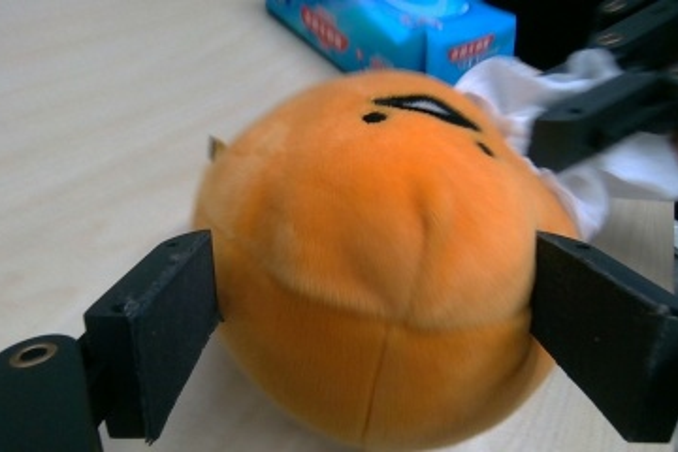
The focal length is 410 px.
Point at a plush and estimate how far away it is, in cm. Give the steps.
Position in the image: (375, 208)
Edges: (281, 106), (493, 424)
Size in the image = sqrt((493 - 281)^2 + (424 - 106)^2) = 382 px
True size ≈ 9.2 cm
Distance from the camera = focal length * true size / size in the image = 410 * 9.2 / 382 = 9.9 cm
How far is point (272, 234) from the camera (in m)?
0.09
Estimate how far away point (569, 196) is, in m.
0.13
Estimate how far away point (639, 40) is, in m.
0.14
